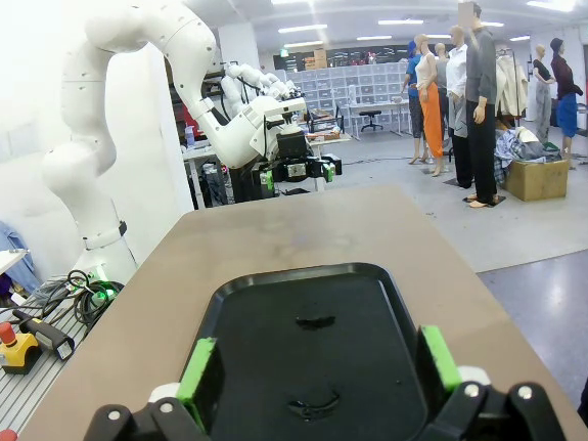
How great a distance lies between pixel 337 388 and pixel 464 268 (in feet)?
0.958

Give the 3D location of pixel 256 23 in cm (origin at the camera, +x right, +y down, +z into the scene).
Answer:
(-59.0, -310.8, 517.4)

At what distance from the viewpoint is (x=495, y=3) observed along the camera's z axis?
15.140 feet

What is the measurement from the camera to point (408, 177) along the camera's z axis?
3947 mm

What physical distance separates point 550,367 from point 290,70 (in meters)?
5.360

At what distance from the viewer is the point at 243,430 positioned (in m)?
0.305

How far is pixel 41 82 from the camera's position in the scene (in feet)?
5.215

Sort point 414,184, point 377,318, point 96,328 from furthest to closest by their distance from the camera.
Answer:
point 414,184
point 96,328
point 377,318

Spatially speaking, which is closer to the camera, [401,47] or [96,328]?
[96,328]

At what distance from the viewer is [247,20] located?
5.180 meters

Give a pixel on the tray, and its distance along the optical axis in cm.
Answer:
(269,378), 37.1 cm

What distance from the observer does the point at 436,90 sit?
3.745 meters

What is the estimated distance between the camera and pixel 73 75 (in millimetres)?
639

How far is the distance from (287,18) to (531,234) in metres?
4.717

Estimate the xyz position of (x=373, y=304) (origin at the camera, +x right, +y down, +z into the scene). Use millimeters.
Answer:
(107, 112, 473)

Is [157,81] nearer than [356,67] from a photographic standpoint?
Yes

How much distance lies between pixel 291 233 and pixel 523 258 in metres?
1.973

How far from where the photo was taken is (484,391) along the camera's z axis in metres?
0.091
